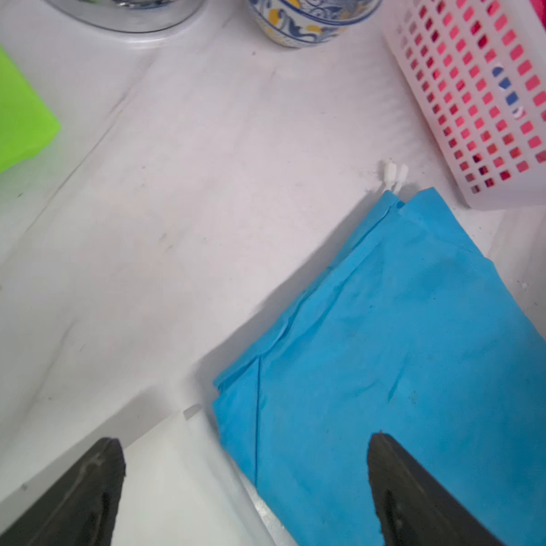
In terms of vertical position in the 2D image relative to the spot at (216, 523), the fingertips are further up.
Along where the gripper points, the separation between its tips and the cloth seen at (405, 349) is 0.11 m.
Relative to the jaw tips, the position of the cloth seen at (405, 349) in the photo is higher.
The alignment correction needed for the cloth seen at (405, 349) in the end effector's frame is 0.12 m to the right and 0.06 m down.
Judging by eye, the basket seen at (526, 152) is 0.21 m from the camera.
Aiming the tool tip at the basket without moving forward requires 0.20 m to the right and 0.06 m up.
